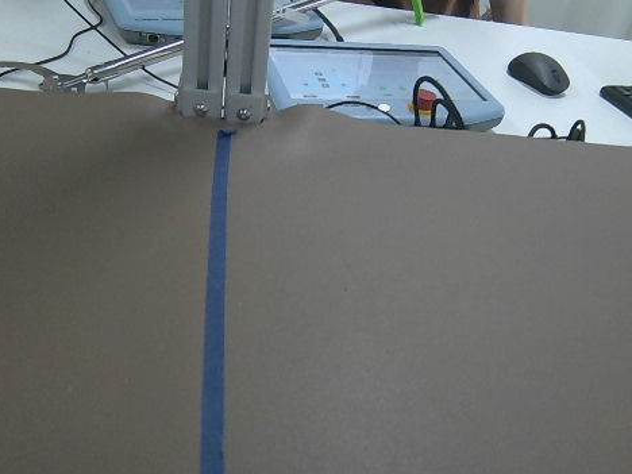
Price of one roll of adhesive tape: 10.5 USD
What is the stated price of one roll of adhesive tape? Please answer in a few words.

10.5 USD

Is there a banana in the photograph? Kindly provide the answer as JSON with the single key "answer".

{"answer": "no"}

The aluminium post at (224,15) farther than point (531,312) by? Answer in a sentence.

The camera's distance to the aluminium post at (224,15) is greater than its distance to point (531,312) by 8.7cm.

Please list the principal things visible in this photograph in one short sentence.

The photograph shows a brown surface with a blue strip, metal posts, tablet-like devices, black cables and a computer mouse.

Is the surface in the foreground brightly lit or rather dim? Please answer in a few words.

Rather dim.

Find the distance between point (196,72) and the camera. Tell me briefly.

The depth of point (196,72) is 47.3cm.

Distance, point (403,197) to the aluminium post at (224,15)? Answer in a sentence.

The direct distance between point (403,197) and the aluminium post at (224,15) works out to 18.1cm.

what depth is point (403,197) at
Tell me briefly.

Along the camera's viewing axis, point (403,197) is 44.6cm out.

